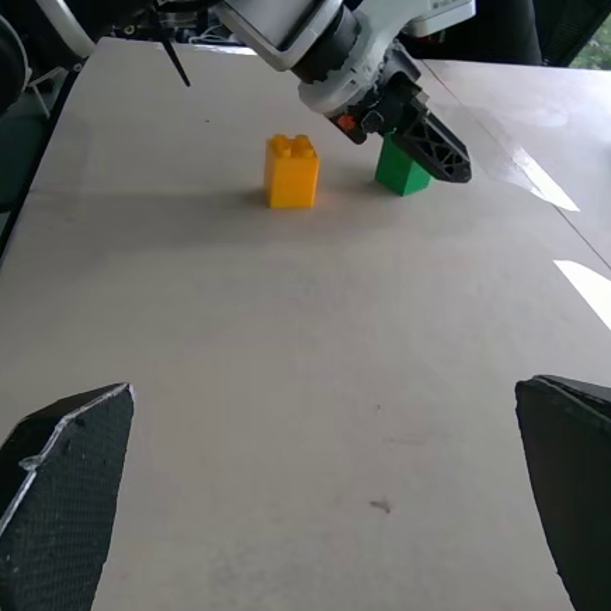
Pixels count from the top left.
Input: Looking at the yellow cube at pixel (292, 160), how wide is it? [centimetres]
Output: About 3.4 centimetres.
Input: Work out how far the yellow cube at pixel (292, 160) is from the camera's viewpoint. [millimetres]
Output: About 351 millimetres.
